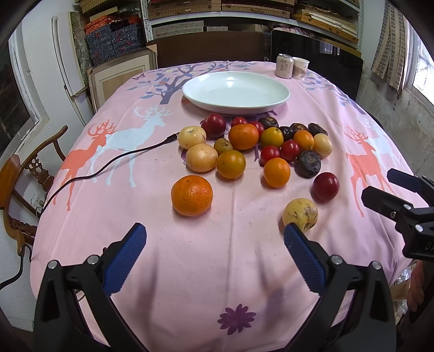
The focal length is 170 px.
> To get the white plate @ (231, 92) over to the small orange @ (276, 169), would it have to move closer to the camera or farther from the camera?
closer
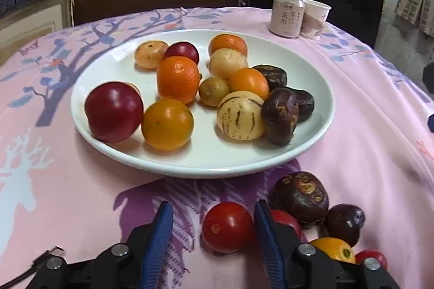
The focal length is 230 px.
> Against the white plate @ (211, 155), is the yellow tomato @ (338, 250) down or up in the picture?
down
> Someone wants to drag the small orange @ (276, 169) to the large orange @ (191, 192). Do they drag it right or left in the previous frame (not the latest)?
left
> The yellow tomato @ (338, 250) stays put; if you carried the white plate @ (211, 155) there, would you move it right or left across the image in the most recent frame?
right
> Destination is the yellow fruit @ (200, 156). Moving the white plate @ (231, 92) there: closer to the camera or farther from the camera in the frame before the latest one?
closer
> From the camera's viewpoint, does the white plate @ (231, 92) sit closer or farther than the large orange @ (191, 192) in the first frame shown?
farther
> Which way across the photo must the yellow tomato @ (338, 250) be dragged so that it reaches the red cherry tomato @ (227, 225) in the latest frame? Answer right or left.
left
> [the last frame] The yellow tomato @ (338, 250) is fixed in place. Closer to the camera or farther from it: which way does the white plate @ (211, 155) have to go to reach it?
closer
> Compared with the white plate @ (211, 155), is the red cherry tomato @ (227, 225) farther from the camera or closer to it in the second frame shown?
closer
